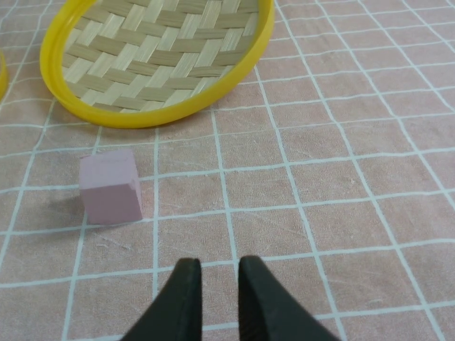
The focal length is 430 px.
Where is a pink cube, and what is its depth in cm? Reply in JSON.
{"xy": [110, 186], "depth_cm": 26.2}
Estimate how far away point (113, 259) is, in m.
0.264
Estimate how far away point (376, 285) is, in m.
0.237
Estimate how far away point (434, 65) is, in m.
0.400
